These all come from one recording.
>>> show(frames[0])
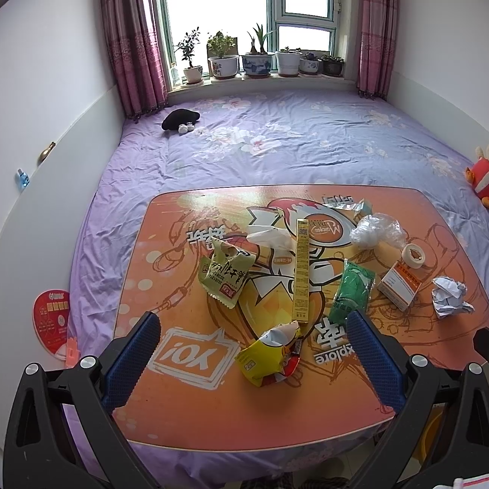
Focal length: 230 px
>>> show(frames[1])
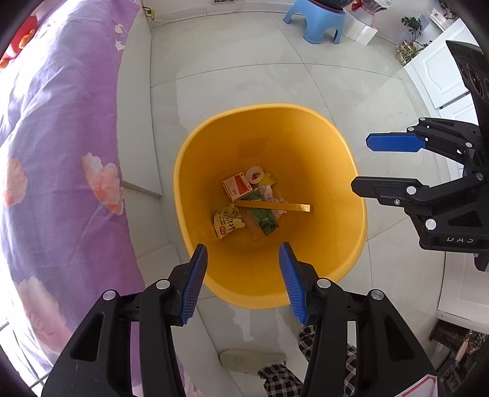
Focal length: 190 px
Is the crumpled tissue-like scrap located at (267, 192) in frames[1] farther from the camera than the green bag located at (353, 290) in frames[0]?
Yes
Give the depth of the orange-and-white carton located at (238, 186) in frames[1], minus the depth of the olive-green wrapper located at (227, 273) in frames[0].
14.9 centimetres
